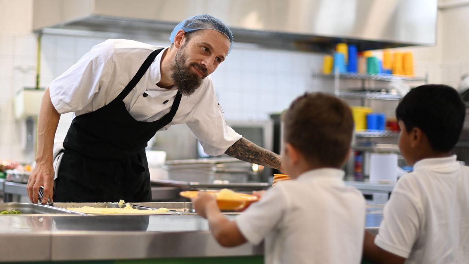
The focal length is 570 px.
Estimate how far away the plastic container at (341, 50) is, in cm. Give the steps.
Edges: (344, 42), (345, 62)
Physical span ≈ 17.1 cm
Span in the image = √((345 − 344)² + (62 − 42)²) = 20 px
Depth = focal length × physical span / span in the image = 570 × 17.1 / 20 = 487.4 cm
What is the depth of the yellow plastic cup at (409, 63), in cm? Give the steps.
Edges: (407, 51), (408, 76)
Physical span ≈ 23.8 cm
Span in the image = √((408 − 407)² + (76 − 51)²) = 25 px
Depth = focal length × physical span / span in the image = 570 × 23.8 / 25 = 542.6 cm
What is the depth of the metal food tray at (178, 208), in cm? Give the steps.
Edges: (131, 203), (238, 212)
Physical span ≈ 33.4 cm
Span in the image = √((238 − 131)² + (212 − 203)²) = 107 px
Depth = focal length × physical span / span in the image = 570 × 33.4 / 107 = 177.9 cm
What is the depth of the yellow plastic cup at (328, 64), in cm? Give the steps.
Edges: (328, 54), (327, 74)
Physical span ≈ 18.2 cm
Span in the image = √((328 − 327)² + (74 − 54)²) = 20 px
Depth = focal length × physical span / span in the image = 570 × 18.2 / 20 = 518.7 cm
